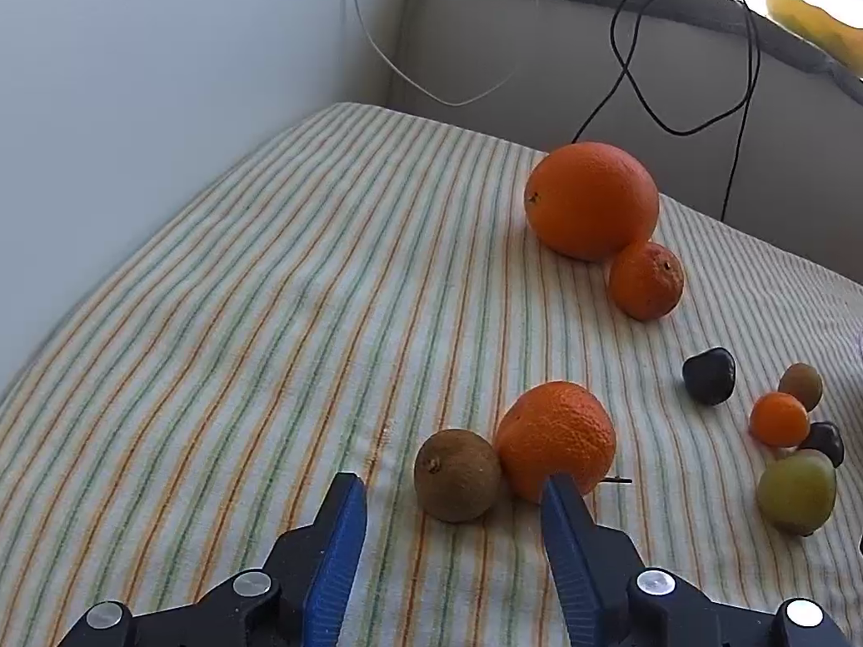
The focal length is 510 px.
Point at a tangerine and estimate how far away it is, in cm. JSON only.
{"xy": [555, 439], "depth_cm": 15.1}
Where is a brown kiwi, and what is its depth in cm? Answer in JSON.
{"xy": [457, 474], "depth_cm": 14.4}
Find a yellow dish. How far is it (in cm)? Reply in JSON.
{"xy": [830, 31], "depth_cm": 38.2}
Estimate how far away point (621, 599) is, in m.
0.083
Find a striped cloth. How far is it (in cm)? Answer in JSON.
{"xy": [264, 318], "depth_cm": 20.6}
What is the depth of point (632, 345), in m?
0.250
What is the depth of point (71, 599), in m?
0.110
